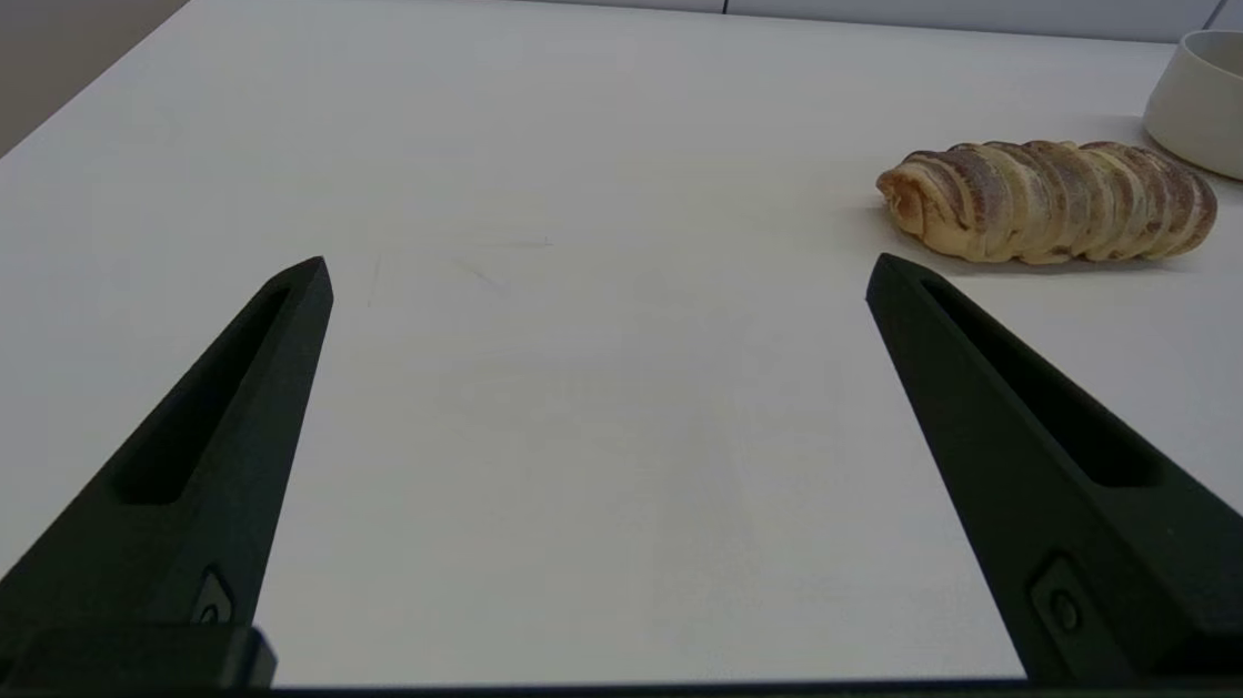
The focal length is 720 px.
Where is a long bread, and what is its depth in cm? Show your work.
Pixel: (1048, 200)
Opposite edges: (1047, 141), (1047, 264)
Apparent span = 264 - 141 = 123 px
Physical span ≈ 5.9 cm
Distance = focal length * physical span / apparent span = 720 * 5.9 / 123 = 34.5 cm
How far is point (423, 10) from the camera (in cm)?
56.8
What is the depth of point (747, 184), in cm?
38.6
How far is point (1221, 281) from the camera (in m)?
0.341
